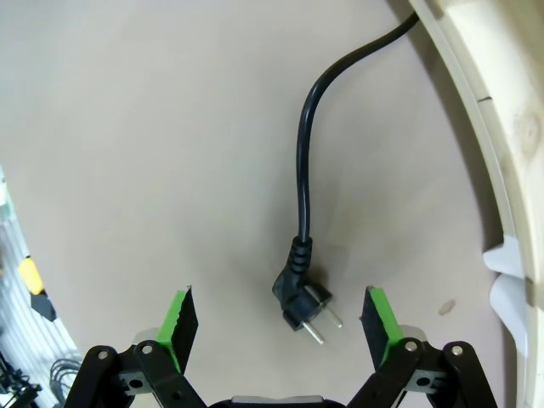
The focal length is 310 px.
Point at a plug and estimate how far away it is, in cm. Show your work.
Position in the image: (303, 297)
Endpoints: (279, 301), (322, 285)
Span in pixels = √((322 − 279)² + (301 − 285)²) = 46 px
Actual span ≈ 3.1 cm
Depth = focal length × actual span ÷ span in pixels = 310 × 3.1 ÷ 46 = 20.9 cm
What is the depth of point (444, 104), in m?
0.189
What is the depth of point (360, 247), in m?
0.213
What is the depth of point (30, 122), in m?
0.231
